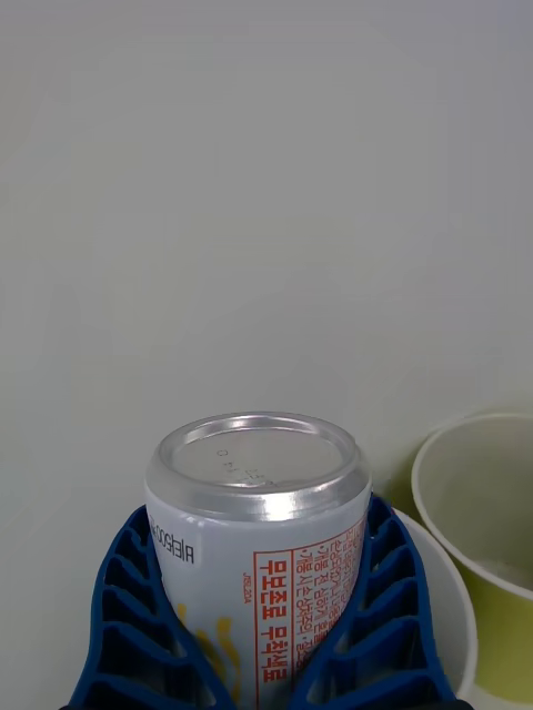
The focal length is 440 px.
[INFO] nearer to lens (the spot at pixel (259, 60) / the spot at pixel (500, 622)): The spot at pixel (259, 60).
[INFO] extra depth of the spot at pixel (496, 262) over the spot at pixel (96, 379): 3.5 inches.
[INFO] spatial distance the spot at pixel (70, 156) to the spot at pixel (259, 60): 5.0 inches.
